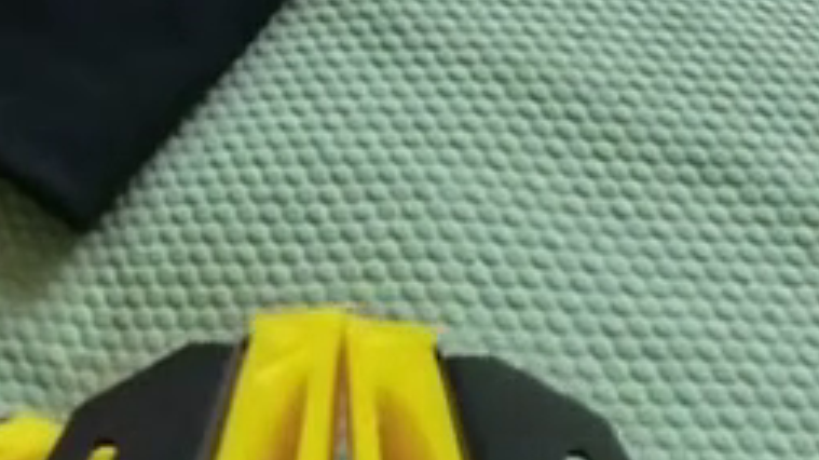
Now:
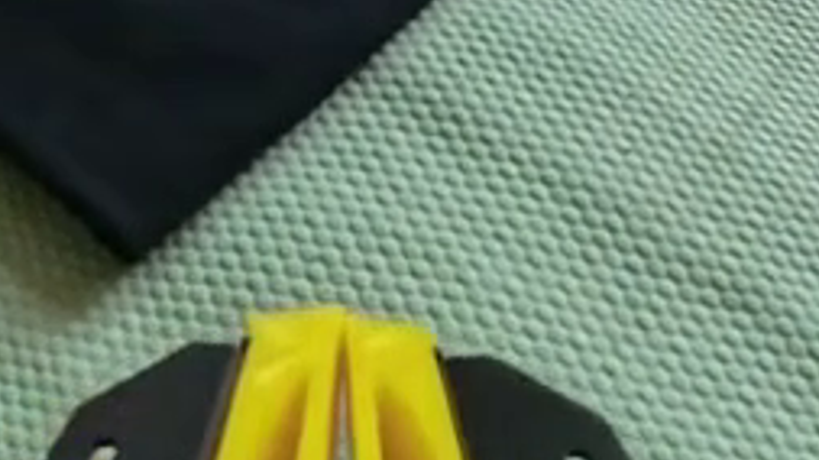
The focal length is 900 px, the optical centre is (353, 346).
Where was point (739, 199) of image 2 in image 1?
[709, 68]
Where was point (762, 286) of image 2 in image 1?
[744, 156]
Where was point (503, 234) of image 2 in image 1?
[461, 141]
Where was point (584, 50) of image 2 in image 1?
out of view
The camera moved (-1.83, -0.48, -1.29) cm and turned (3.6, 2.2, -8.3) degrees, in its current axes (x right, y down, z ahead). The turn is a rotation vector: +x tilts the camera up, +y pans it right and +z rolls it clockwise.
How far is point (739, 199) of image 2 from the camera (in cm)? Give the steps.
Match in image 1: (709, 68)
Lens distortion: too large to triangulate
Estimated depth ~ 28.9 cm
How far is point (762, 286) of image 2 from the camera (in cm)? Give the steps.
Match in image 1: (744, 156)
Lens distortion: too large to triangulate
Estimated depth ~ 27.3 cm
